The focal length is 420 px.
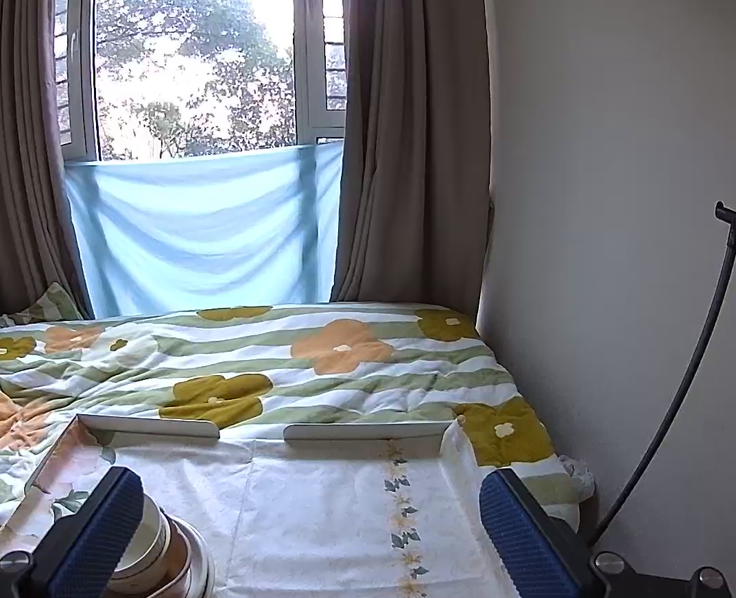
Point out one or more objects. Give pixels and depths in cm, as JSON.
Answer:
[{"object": "floral cloth", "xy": [342, 540], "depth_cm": 45.5}]

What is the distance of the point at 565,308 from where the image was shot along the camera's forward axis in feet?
3.529

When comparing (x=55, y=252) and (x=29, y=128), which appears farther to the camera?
(x=55, y=252)

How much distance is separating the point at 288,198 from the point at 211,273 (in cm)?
45.0

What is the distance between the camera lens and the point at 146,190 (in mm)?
1524

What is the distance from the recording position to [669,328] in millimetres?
683

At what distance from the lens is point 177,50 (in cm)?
139.4

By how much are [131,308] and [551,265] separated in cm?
167.0

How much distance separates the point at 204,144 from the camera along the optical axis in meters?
1.550

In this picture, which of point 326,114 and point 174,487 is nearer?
point 174,487

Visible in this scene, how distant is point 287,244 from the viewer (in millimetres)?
1725

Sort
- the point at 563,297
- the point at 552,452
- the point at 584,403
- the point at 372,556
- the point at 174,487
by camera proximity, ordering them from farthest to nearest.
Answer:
the point at 563,297
the point at 584,403
the point at 552,452
the point at 174,487
the point at 372,556

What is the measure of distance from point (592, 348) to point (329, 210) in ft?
3.778

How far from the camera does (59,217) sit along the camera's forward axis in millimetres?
1393

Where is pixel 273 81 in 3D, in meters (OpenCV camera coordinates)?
(-0.348, -0.894, 1.524)

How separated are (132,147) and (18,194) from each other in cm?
52.9

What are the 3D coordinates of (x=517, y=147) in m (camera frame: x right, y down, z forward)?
(0.510, -0.516, 1.295)

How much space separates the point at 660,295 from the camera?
2.329 ft
